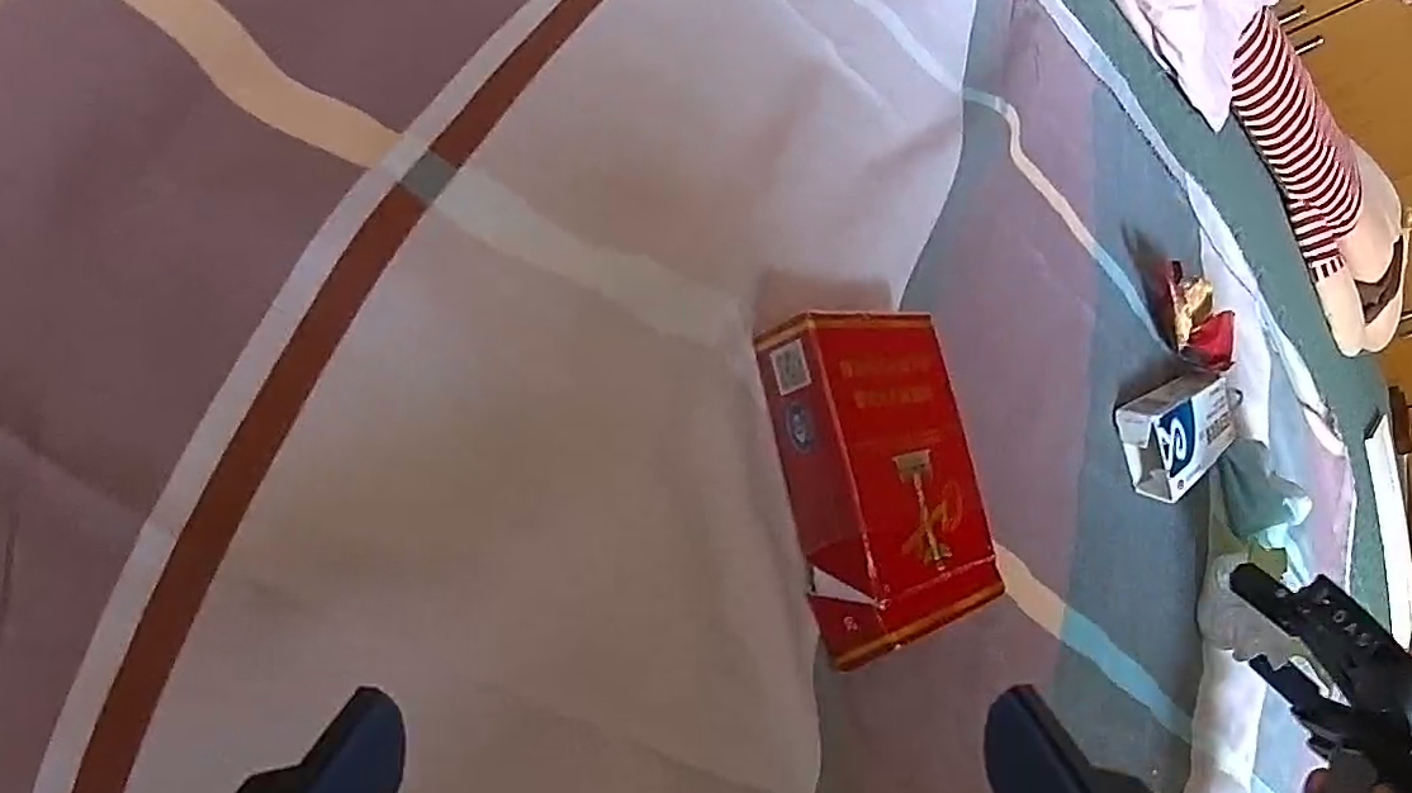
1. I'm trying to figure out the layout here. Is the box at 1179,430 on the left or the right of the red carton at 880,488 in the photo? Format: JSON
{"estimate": "right"}
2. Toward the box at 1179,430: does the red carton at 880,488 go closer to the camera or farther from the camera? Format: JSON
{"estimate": "farther"}
